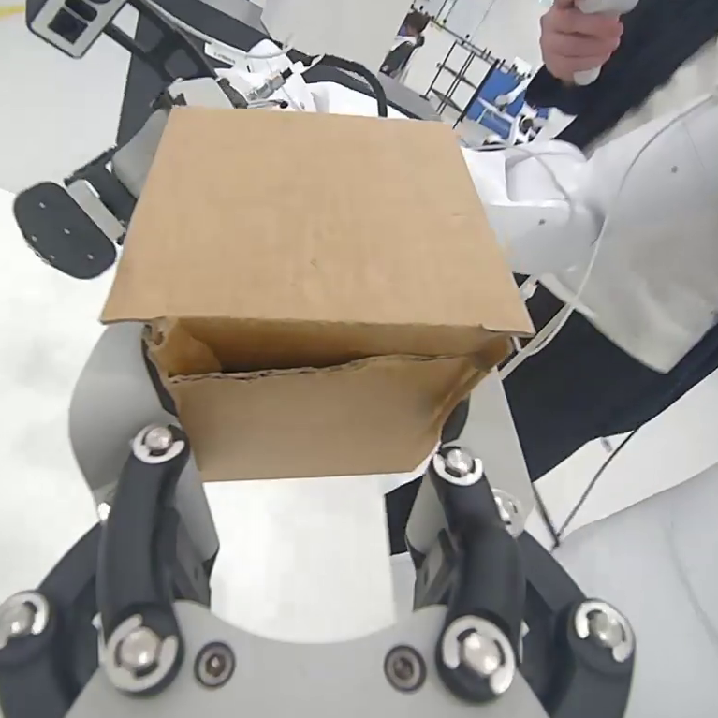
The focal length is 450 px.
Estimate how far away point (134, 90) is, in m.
1.014
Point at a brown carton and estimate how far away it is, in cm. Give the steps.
Pixel: (318, 277)
Edge pixels: (111, 290), (522, 305)
Size in the image = sqrt((522 - 111)**2 + (305 - 290)**2) = 411 px
Actual size ~ 8.5 cm
Distance from the camera = focal length * actual size / size in the image = 450 * 8.5 / 411 = 9.3 cm
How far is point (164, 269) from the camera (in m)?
0.093
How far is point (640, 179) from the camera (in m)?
0.396
